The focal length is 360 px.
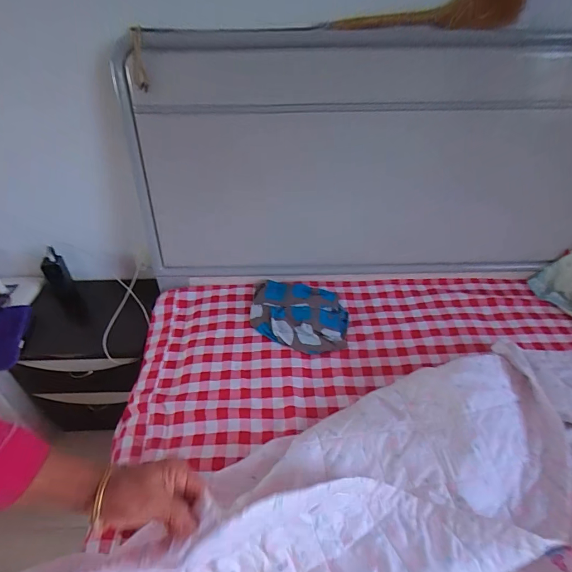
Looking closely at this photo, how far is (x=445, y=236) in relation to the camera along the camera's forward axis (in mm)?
1306

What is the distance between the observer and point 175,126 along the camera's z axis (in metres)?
0.867

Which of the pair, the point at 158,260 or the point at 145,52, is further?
the point at 158,260

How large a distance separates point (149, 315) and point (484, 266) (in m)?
1.000

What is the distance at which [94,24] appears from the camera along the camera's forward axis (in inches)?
31.56

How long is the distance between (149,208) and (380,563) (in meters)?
0.988

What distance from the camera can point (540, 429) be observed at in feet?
2.267

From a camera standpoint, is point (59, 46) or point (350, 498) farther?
point (59, 46)

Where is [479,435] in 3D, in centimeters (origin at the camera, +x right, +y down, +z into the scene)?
(34.8, 26.9, 65.0)

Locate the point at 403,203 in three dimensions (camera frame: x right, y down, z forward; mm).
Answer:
(390, -275, 1203)

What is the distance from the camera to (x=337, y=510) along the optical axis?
1.818 ft

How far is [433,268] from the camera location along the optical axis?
3.536ft

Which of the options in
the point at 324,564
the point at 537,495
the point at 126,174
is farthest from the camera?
the point at 126,174

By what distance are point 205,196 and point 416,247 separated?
77.1 centimetres

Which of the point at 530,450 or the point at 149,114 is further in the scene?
the point at 149,114

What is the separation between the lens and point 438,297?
1018mm

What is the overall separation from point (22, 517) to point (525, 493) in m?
1.220

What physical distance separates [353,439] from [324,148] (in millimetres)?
700

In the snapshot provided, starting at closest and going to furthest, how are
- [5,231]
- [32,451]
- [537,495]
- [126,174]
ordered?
[32,451] → [537,495] → [126,174] → [5,231]

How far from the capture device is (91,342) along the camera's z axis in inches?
46.02

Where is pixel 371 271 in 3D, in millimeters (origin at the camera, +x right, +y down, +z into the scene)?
(254, -44, 1074)

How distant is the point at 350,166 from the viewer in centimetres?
103.9

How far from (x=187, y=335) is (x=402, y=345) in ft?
1.831
